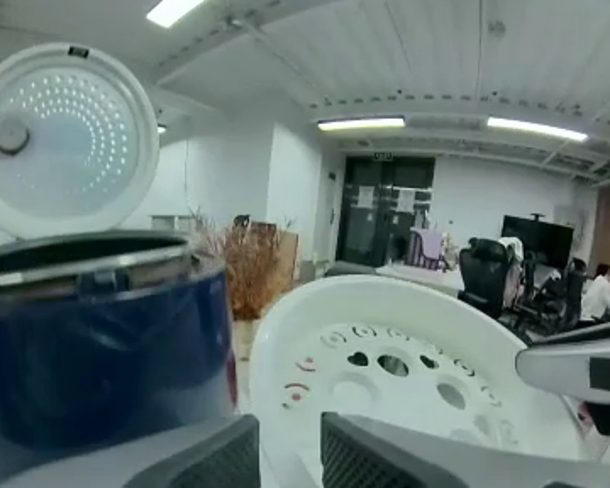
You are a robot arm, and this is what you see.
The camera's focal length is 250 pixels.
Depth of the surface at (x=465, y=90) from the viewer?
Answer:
That's 2.68 meters.
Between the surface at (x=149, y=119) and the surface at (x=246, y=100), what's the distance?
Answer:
3.83 meters or so.
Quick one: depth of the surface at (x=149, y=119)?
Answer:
The depth is 0.33 meters.
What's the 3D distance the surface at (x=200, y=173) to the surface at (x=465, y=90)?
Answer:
The distance is about 3.87 meters.
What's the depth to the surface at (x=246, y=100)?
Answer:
It's about 3.58 meters away.
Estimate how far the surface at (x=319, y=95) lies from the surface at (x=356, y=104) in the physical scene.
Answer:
That's roughly 0.54 meters.
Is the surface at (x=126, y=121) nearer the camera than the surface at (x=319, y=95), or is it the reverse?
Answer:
Going with the surface at (x=126, y=121).
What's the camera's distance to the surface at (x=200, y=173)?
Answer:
It's 4.00 meters away.
